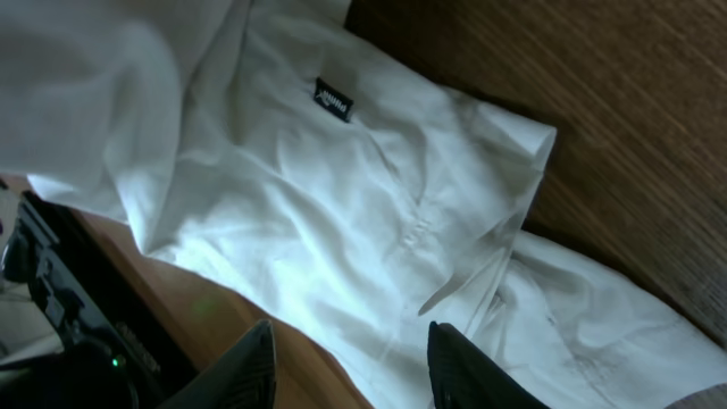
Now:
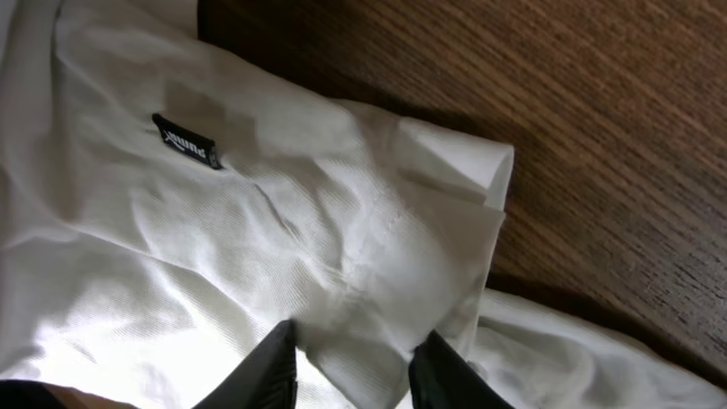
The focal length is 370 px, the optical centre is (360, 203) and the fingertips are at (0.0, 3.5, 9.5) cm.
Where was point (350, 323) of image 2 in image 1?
[416, 245]
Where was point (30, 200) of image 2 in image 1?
[208, 127]
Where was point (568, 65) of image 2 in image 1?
[602, 79]
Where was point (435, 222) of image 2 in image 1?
[492, 175]
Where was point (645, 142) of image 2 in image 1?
[647, 137]
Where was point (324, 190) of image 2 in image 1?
[423, 145]
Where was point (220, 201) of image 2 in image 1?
[341, 145]
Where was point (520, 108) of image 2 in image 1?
[565, 105]
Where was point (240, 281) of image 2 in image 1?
[346, 203]
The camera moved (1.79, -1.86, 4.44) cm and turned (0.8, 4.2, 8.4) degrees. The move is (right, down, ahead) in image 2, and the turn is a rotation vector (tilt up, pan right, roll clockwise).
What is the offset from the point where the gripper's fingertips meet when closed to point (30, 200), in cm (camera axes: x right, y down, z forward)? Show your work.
Match in image 1: (208, 127)
Lens distortion: small
Corrected for the turn = (208, 127) rotated by (-0.8, -4.2, -8.4) degrees = (166, 156)
Shift in x = 166 - 30 = 136 px
Pixels from centre = 166 - 360 = -194 px
Depth = (focal length × move right - pixels from centre × move ahead) / shift = (370 × 1.79 - (-194) × 4.44) / 136 = (662.3 - (-861.36)) / 136 = 1523.66 / 136 = 11.2 cm
Right of the camera = (x - centre x) × depth / focal length = (30 - 360) × 11.2 / 370 = -10.0 cm
Down from the camera = (y - centre y) × depth / focal length = (200 - 203) × 11.2 / 370 = -0.1 cm
Offset = (right, down, depth) - fingertips = (-10.0, -0.1, 11.2) - (0.0, 3.5, 9.5) = (-10.0, -3.6, 1.7) cm
If I closed now, would that point be between the fingertips? no
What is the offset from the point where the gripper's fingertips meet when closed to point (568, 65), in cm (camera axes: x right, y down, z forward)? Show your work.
Match in image 1: (602, 79)
Lens distortion: small, but the point shifts too little to triangulate reliably
Depth by eye ≈ 7.5 cm
Right of the camera = (x - centre x) × depth / focal length = (568 - 360) × 7.5 / 370 = 4.2 cm
Down from the camera = (y - centre y) × depth / focal length = (65 - 203) × 7.5 / 370 = -2.8 cm
Offset = (right, down, depth) - fingertips = (4.2, -2.8, 7.5) - (0.0, 3.5, 9.5) = (4.2, -6.3, -2.0) cm
If I closed now, would that point be between the fingertips? no
